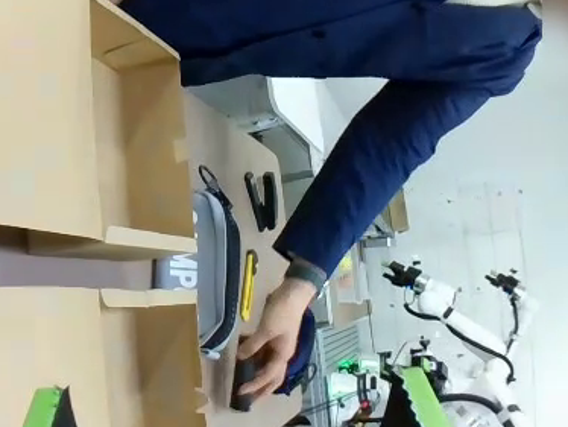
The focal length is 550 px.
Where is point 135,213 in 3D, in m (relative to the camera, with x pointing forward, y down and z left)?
(0.634, -0.001, 0.174)

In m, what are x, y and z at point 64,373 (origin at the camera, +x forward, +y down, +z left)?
(0.343, 0.109, 0.148)

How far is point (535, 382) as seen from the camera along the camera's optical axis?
10.667ft

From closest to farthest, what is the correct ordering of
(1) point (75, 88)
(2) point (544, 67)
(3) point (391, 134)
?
(1) point (75, 88) → (3) point (391, 134) → (2) point (544, 67)

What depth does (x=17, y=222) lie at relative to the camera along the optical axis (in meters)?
0.323

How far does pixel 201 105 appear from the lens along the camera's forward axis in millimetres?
897

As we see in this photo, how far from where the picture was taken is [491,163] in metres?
3.661

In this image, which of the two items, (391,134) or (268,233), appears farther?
(268,233)

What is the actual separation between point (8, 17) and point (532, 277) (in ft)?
11.884

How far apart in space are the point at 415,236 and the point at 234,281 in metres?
3.234

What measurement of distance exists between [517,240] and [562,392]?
104.8cm

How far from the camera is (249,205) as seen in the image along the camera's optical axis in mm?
1051

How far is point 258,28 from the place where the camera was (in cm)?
71.5

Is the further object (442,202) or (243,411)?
(442,202)

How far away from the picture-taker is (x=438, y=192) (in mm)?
3770

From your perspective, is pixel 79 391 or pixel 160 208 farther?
pixel 160 208

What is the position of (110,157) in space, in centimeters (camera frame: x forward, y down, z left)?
(61.2, -6.7, 19.9)

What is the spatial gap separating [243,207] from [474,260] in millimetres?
2937

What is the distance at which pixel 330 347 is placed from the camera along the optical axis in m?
2.140

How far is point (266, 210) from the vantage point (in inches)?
44.15

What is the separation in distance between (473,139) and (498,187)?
1.275 feet

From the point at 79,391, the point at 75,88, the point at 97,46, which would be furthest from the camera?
the point at 97,46

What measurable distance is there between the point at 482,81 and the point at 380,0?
0.207m
